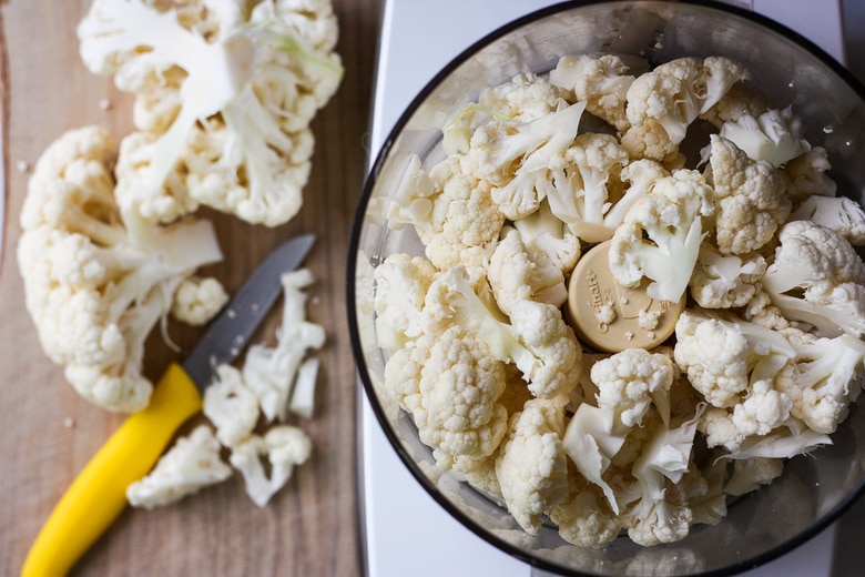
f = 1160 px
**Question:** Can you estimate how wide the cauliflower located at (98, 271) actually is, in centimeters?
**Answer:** 8.4 centimeters

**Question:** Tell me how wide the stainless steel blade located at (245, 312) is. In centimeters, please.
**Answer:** 1.6 centimeters

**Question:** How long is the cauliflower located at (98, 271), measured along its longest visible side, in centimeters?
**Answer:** 12.2 centimeters

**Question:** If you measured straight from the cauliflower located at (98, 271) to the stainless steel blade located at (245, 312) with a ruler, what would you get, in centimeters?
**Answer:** 6.7 centimeters

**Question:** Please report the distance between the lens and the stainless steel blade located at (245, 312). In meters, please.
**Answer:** 0.515 meters

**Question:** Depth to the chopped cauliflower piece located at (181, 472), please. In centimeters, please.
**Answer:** 50.1 centimeters

